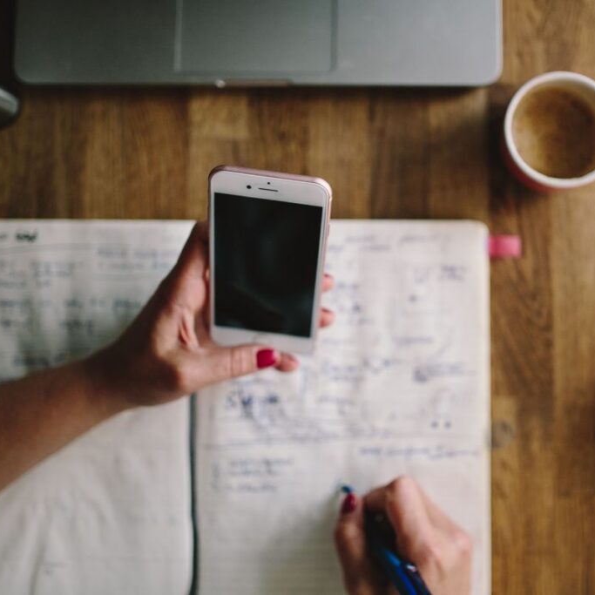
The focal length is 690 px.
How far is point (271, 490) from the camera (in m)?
0.46
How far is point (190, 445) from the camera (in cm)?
45.8
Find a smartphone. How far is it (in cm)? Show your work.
Position in the image: (267, 256)
Opposite edges: (266, 172), (269, 345)
Size in pixels = √((269 − 266)² + (345 − 172)²) = 173 px
Real size ≈ 10.1 cm
Distance from the camera = focal length × real size ÷ size in pixels = 690 × 10.1 ÷ 173 = 40.3 cm
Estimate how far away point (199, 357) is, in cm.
42.0
